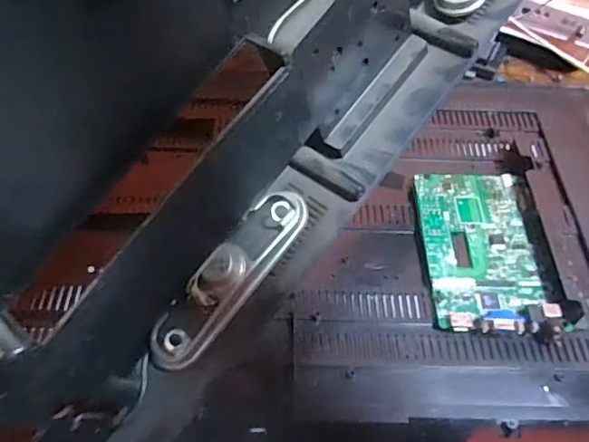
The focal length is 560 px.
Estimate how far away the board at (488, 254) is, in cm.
43.7
